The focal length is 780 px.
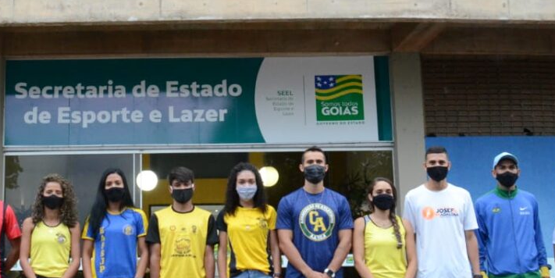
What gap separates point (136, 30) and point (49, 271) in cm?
542

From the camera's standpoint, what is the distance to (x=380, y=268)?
5.81m

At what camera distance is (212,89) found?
35.5ft

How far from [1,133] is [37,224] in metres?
4.80

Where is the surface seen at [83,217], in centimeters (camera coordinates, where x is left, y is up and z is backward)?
(267, -108, -1061)

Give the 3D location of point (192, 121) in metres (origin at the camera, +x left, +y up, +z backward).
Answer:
(1.18, 0.24, -10.76)

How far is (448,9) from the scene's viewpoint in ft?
31.3

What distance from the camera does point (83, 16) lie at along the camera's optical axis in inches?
358

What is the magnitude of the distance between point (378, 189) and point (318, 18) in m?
3.84

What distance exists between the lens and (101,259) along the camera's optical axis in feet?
19.7

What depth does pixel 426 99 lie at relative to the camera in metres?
11.7

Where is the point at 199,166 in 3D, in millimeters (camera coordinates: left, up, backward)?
(1078, -382, -10721)

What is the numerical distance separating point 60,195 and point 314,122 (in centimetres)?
536

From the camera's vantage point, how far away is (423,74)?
1174 centimetres

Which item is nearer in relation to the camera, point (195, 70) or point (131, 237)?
point (131, 237)

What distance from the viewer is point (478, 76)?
11925mm

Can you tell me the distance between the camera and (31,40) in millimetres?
10665

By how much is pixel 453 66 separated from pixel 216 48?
3.62 m

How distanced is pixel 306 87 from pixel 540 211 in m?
3.79

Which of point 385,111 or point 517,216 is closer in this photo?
point 517,216

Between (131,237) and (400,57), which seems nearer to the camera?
(131,237)
